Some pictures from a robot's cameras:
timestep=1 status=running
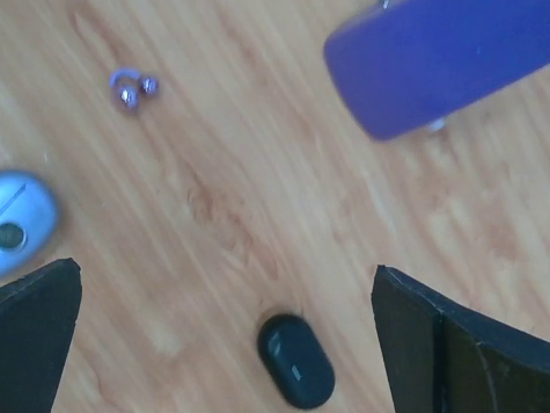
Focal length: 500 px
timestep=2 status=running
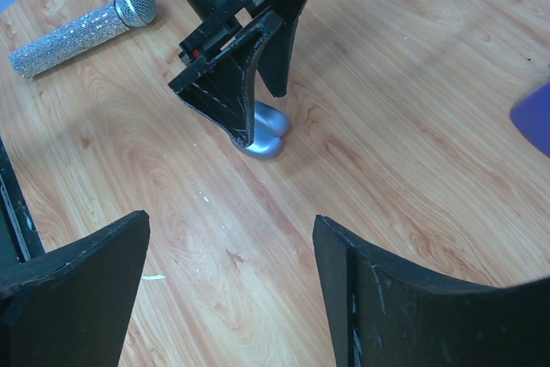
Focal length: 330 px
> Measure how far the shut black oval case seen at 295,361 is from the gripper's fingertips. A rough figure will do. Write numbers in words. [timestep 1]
one hundred eighty-two millimetres
